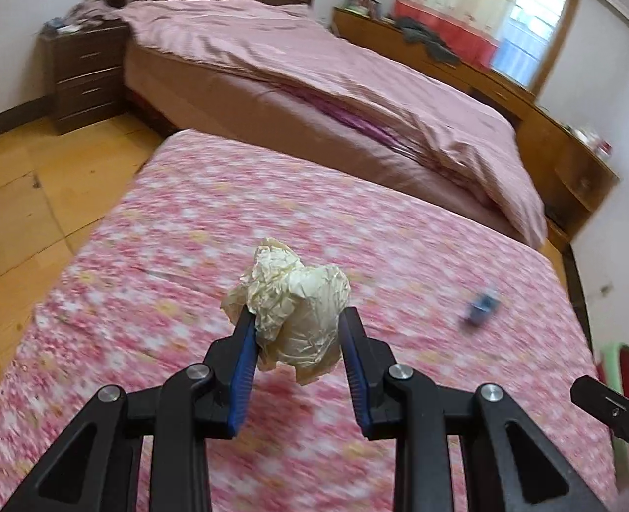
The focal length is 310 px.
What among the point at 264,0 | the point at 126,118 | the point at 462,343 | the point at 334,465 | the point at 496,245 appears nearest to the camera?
the point at 334,465

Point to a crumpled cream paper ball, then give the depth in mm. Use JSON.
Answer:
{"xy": [293, 305], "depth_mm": 105}

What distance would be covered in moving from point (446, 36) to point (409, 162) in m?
2.831

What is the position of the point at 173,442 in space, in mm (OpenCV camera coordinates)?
(-29, 41, 52)

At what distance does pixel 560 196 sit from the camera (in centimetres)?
198.2

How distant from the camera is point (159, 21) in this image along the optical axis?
100.5 cm

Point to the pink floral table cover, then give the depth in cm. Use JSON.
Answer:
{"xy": [159, 256], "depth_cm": 19.4}

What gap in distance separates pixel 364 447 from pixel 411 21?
347.6 cm

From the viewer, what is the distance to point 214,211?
0.240m

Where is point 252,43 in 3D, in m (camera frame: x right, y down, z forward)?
(-0.234, -0.810, 0.951)

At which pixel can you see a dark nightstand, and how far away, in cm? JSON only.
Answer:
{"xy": [85, 72], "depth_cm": 91.7}

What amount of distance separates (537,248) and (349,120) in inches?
24.20

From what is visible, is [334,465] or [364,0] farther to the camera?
[364,0]

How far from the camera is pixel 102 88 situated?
105.8 centimetres

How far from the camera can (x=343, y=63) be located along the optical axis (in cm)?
115.6

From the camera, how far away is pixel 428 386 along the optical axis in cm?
7.2

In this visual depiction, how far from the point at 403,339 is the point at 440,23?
3475 millimetres

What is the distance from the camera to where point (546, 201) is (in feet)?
6.898

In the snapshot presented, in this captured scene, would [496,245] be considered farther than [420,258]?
Yes

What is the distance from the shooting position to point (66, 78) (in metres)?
0.857

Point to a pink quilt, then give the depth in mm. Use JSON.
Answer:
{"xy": [333, 72], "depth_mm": 853}
